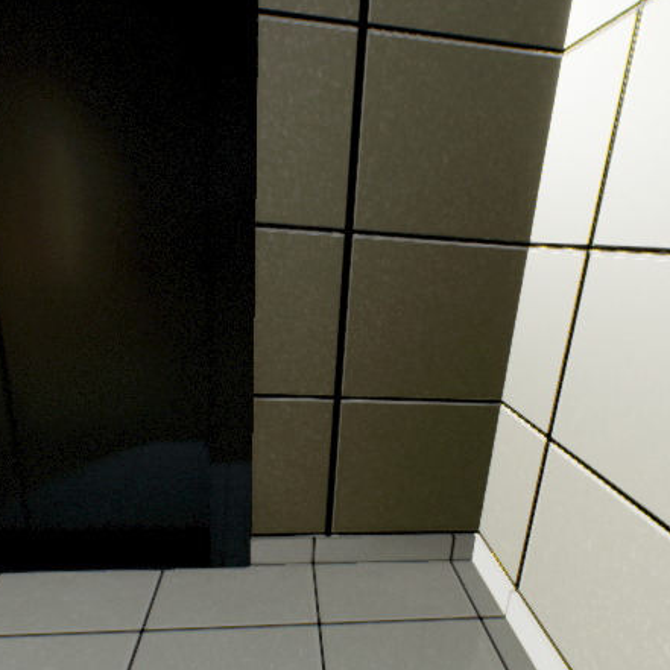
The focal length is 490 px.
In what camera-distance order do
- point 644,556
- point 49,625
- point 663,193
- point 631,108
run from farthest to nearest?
point 49,625 → point 631,108 → point 663,193 → point 644,556

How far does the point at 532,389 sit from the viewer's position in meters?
1.41

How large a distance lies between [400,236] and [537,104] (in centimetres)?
51

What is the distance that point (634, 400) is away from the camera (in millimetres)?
1000

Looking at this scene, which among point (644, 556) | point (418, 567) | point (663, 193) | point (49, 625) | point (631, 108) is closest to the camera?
point (644, 556)

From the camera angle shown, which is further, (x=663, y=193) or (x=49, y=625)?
(x=49, y=625)

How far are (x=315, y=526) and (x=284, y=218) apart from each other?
1.01 meters

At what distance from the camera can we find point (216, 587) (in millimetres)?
1477

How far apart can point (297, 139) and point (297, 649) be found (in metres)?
1.39

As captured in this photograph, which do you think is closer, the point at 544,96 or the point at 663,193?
the point at 663,193

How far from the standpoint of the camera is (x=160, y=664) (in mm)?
1181

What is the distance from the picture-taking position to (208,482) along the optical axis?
5.46 ft

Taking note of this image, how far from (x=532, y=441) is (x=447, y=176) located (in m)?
0.80

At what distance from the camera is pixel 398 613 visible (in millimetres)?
1406

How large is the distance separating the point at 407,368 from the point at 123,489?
41.5 inches

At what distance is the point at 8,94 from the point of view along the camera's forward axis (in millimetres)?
1395

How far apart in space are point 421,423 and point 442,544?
477 mm

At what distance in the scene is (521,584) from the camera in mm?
1364

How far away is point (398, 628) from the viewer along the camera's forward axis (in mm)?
1345

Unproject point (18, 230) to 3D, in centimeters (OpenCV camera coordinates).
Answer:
(-90, -29, 146)

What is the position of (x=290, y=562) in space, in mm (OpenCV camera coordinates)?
(-152, 796, 1608)

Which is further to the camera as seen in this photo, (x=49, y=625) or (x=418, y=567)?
(x=418, y=567)

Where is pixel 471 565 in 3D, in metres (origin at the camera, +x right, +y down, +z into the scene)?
(0.49, 0.84, 1.65)
